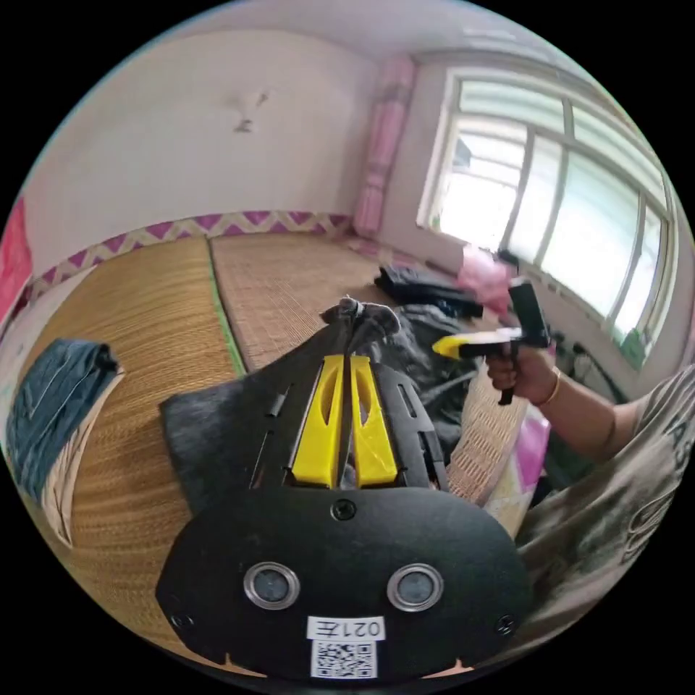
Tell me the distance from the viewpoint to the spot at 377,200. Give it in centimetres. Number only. 204.7
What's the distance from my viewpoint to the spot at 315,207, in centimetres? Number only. 210.5
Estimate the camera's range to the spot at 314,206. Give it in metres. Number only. 2.092
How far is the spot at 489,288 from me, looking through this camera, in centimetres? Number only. 127.7
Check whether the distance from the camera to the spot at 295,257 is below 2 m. yes
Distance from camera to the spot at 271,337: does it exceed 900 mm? no
